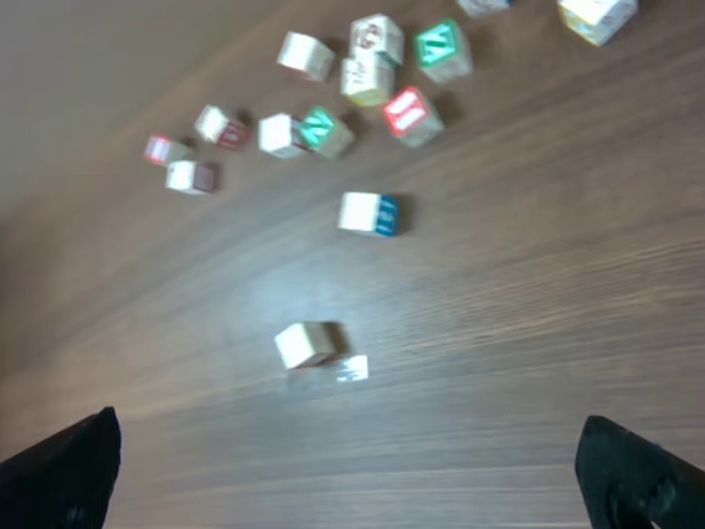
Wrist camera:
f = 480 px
Which has the larger distance to the camera, the lone cube at column 309, row 346 or pixel column 652, row 90?
lone cube at column 309, row 346
Which has the larger distance to the camera, pixel column 356, row 109 or pixel column 648, row 254?
pixel column 356, row 109
Which has the larger distance to the camera, pixel column 171, row 80 or pixel column 420, row 393?
pixel column 171, row 80
Which has the larger distance to the camera, pixel column 80, row 69 or pixel column 254, row 412?
pixel column 80, row 69
If I drew a straight line from pixel column 648, row 254 to the lone cube at column 309, row 346, how long would it be (metres)?
0.248
Tell me how far it is between pixel column 254, row 412 and pixel column 356, row 109. (Unit: metres)
0.296
What's the 3D distance pixel column 652, row 90 to pixel column 420, row 393 (metres)?
0.258
Please give distance of pixel column 80, row 69 from pixel column 171, row 80. (Unit: metres)
0.098
